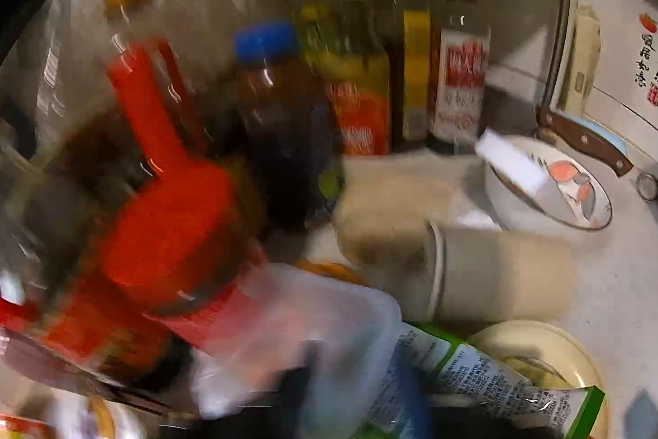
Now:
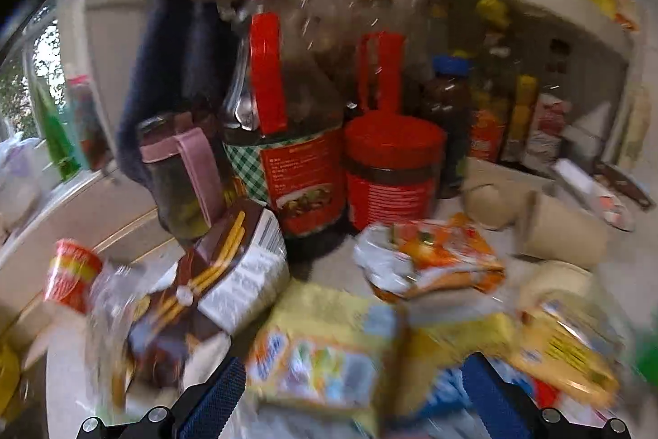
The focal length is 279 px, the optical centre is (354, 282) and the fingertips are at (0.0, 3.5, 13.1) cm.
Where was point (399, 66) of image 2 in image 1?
[161, 99]
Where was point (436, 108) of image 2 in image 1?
[255, 119]
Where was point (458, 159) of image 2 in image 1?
[319, 174]
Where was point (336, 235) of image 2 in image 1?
[178, 347]
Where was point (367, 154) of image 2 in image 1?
[135, 291]
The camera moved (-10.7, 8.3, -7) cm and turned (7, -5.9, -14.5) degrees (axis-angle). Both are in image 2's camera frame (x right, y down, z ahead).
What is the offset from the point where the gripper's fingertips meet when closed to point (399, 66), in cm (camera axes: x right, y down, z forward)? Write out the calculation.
Match in image 1: (161, 99)
Lens distortion: too large to triangulate
Estimated depth: about 18.9 cm
Right of the camera: about 3.9 cm
Down from the camera: about -19.0 cm
From the fingertips = (right, down, depth) - fingertips = (3.9, -19.0, 18.9) - (0.0, 3.5, 13.1) = (3.9, -22.5, 5.8) cm
Would closing now pinch that exact spot? no
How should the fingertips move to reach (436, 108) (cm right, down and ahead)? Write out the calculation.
Match in image 1: (255, 119)
Lens distortion: too large to triangulate
Estimated depth: about 23.7 cm
Right of the camera: about 8.3 cm
Down from the camera: about -17.9 cm
From the fingertips = (right, down, depth) - fingertips = (8.3, -17.9, 23.7) - (0.0, 3.5, 13.1) = (8.3, -21.4, 10.6) cm
Would closing now pinch that exact spot? no
